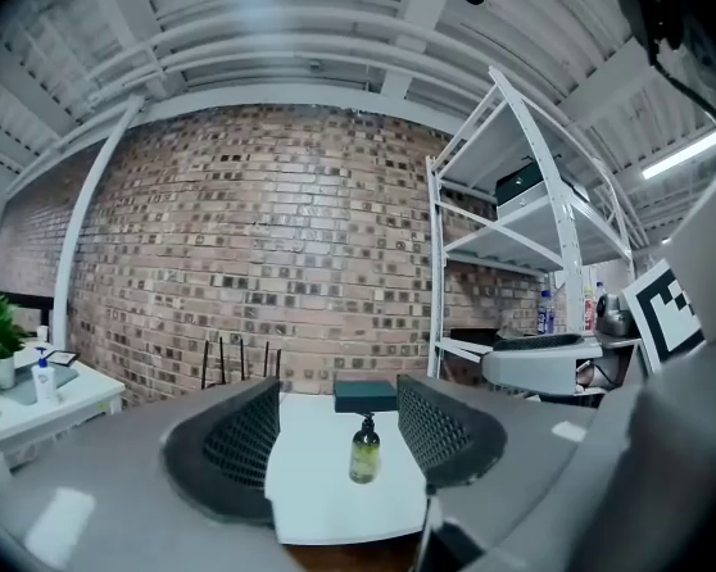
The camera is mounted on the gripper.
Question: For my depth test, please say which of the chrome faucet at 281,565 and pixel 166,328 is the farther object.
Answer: chrome faucet not found

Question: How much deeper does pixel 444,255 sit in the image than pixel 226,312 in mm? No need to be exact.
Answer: 154 mm

